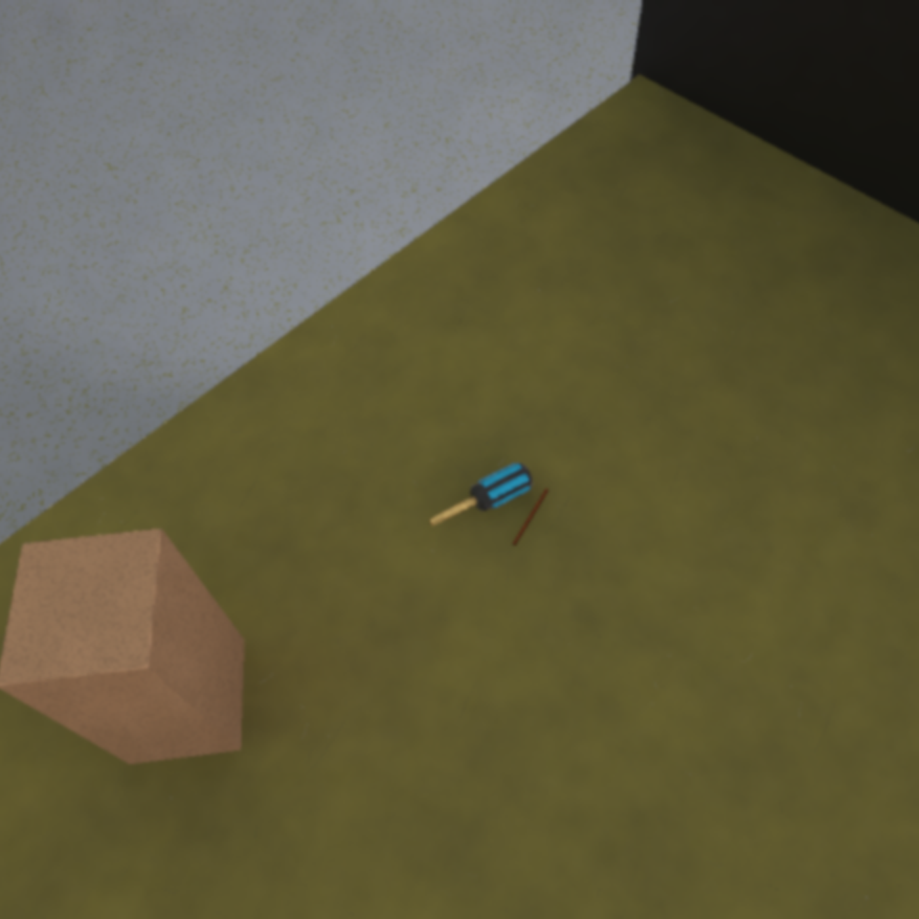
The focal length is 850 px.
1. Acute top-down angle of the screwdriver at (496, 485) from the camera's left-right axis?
Around 29 deg
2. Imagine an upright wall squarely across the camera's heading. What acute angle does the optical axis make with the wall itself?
Around 32 deg
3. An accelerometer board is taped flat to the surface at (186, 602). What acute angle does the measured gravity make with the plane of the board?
Around 0 deg
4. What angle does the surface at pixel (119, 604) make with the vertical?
Around 90 deg
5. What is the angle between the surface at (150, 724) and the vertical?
Around 0 deg
